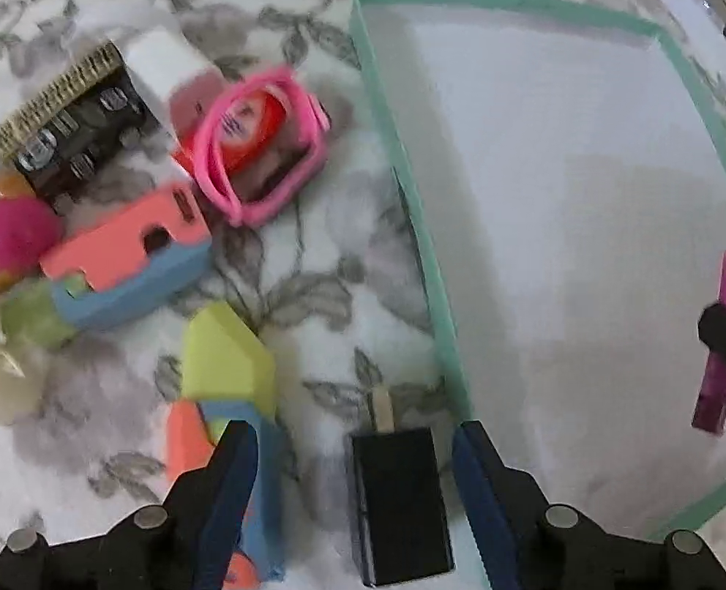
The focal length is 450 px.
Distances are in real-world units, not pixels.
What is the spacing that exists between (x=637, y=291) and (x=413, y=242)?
120 mm

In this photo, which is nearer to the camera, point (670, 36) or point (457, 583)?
point (457, 583)

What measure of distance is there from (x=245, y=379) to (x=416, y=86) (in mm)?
161

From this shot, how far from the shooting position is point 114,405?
0.518 feet

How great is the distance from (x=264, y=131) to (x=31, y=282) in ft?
0.39

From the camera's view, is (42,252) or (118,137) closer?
(42,252)

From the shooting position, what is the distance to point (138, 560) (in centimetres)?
5.8

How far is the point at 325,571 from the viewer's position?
153 millimetres

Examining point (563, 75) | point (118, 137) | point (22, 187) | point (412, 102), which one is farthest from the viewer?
point (563, 75)

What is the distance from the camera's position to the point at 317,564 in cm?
15.4

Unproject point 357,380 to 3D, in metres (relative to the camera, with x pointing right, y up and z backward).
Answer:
(-0.002, -0.033, -0.174)

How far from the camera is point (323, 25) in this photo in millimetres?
216

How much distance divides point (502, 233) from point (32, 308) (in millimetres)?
205

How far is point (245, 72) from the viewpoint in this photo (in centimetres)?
20.2

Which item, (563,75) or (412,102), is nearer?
(412,102)

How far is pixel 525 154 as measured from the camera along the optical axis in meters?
0.21

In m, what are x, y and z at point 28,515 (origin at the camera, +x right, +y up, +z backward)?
(-0.146, -0.095, -0.139)

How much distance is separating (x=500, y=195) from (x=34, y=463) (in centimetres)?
24.3

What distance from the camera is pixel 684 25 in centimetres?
28.1

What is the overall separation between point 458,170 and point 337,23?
4.37 inches

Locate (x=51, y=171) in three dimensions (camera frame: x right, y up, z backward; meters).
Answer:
(-0.133, 0.055, -0.155)

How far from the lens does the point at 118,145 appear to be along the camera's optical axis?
17.9 cm

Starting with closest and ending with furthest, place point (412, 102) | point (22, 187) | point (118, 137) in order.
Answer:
point (22, 187)
point (118, 137)
point (412, 102)
